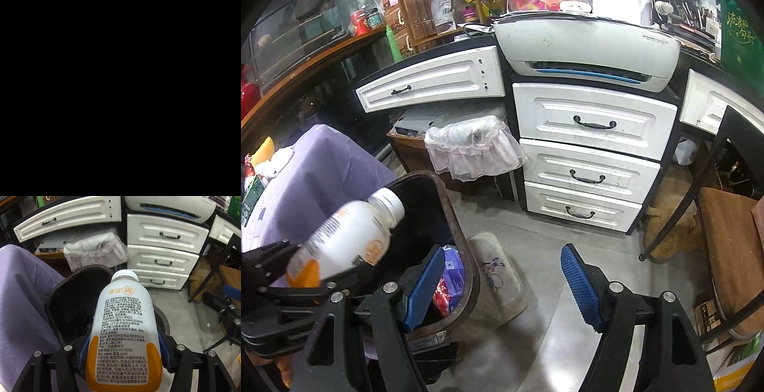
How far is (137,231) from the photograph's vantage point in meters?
0.486

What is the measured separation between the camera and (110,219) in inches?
17.37

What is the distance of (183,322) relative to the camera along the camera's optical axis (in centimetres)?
72.2

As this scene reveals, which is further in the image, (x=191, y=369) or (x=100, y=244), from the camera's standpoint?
(x=100, y=244)

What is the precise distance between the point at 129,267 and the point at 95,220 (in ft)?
1.158

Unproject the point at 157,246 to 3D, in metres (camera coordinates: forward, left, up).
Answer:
(0.541, -0.196, 0.254)

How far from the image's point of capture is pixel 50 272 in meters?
0.311

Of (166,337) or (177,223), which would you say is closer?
(166,337)

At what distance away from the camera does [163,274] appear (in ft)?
2.254

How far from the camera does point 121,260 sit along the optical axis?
1.994 feet

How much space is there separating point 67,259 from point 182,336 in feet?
3.032

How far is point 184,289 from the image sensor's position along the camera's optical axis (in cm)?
87.7

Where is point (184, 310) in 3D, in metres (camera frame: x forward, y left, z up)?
(0.772, -0.503, -0.131)

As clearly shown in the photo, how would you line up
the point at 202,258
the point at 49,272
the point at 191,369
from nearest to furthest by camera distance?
the point at 191,369
the point at 49,272
the point at 202,258

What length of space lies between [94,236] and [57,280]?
1.102 ft

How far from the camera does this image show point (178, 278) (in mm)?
703

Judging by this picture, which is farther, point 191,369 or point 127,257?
point 127,257

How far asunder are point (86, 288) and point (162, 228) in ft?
1.438

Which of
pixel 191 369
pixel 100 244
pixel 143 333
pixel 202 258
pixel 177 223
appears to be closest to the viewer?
pixel 191 369

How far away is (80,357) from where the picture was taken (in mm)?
67

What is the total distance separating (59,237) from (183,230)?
810mm

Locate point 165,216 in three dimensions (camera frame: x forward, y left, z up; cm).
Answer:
(39.3, -19.9, 35.4)

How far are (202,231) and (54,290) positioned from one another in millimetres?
683
